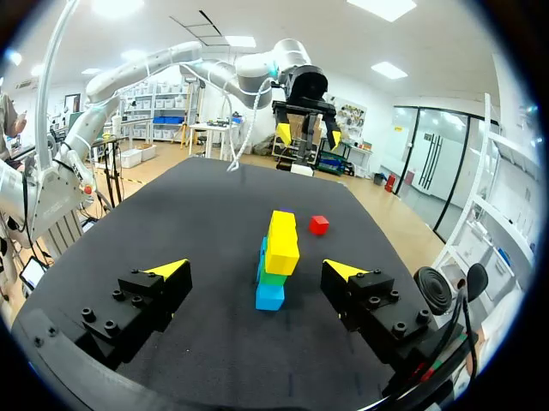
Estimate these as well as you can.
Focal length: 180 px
Q: So how far is the yellow cubes near 281,241 from pixel 220,104 in cm?
A: 456 cm.
Q: For this photo, is pixel 367,143 or the yellow cubes near 281,241 closer to the camera?
A: The yellow cubes near 281,241.
Q: Estimate the camera's range to pixel 332,277. [cm]
A: 8 cm.
Q: Pixel 220,104 or pixel 242,235: which one is nearer the camera?
A: Pixel 242,235.
Q: how far between pixel 263,126 and pixel 332,277
[cm]
A: 431 cm.
Q: What's the z-distance of pixel 263,126 from the camera in cm?
A: 401 cm.
Q: What's the camera depth reading for pixel 262,207 in cm?
A: 44 cm.
Q: How far off is pixel 363,88 from whoever took this picture in cm?
A: 350 cm.
